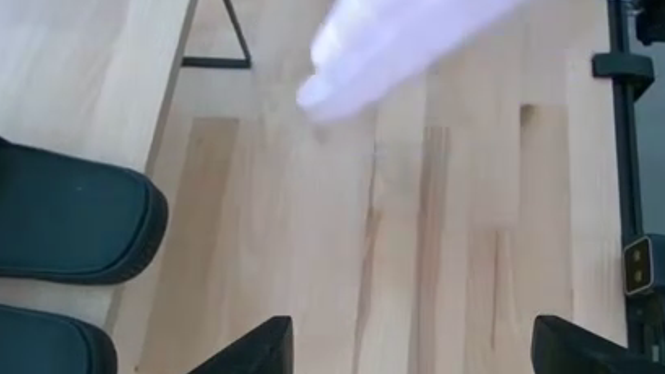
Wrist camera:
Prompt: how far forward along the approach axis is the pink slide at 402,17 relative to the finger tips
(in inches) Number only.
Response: 7.0

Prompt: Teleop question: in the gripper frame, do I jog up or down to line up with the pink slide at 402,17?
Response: up

